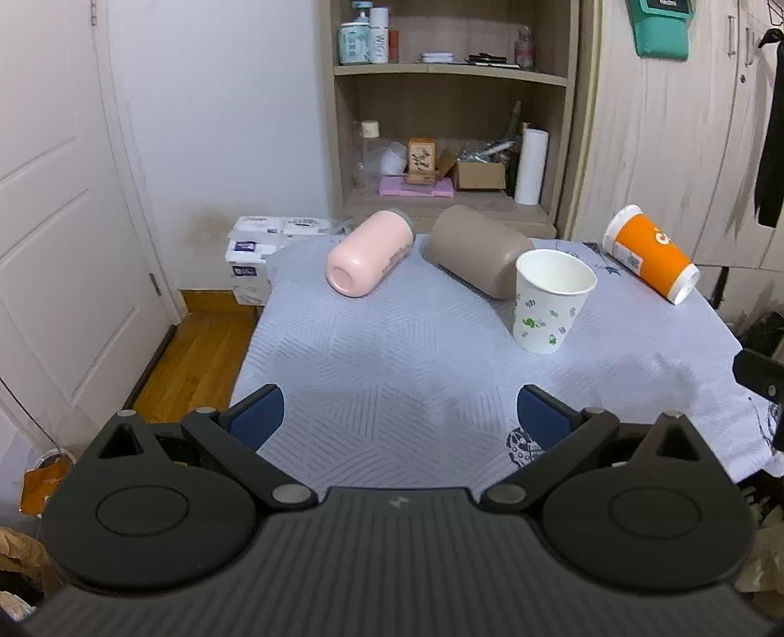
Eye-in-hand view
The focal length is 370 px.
**Question:** Estimate the smooth pink cup at (x=357, y=264)'s real width, not how big it looks in the image. Give it in cm. Format: JSON
**Answer:** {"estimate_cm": 5.7}

**Question:** Which has more distance from the camera: the smooth pink cup at (x=357, y=264) or the white paper cup at (x=537, y=312)? Format: JSON
**Answer:** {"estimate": "smooth pink cup"}

